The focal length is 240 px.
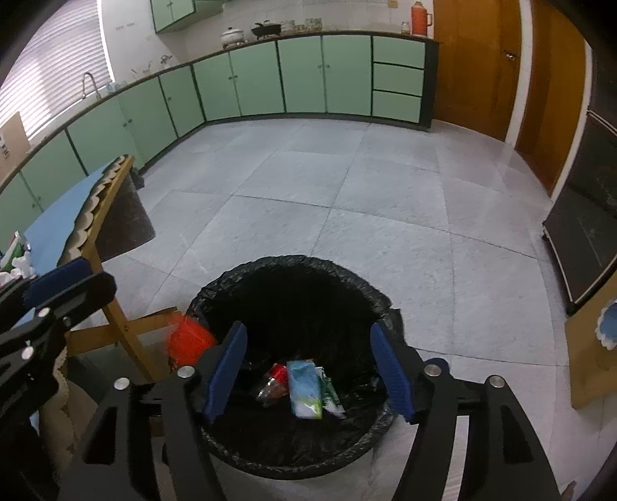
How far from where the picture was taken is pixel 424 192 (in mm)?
981

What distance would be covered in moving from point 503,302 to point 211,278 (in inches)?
40.09

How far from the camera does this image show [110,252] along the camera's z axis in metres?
0.463

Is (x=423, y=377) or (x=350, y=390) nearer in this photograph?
(x=423, y=377)

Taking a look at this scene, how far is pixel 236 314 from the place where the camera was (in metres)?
0.395

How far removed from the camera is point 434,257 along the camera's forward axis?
75.0cm

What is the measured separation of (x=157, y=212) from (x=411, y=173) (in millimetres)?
1369

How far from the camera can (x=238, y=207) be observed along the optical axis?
1005mm

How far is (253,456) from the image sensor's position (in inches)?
8.87

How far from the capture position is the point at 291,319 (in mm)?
452

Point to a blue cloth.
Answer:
(66,208)

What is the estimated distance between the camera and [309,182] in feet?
3.549

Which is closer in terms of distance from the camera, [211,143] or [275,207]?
[275,207]

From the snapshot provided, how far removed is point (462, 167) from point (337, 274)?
4.363ft

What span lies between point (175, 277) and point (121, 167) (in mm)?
542

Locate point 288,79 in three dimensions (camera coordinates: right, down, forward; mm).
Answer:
(-166, -1485, 1486)

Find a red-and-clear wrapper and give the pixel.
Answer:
[274, 382]

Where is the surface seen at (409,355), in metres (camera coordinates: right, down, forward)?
(0.039, 0.036, 0.081)

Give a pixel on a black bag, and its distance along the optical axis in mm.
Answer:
[293, 266], 387 mm

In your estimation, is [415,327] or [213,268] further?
[213,268]

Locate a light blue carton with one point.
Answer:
(305, 385)
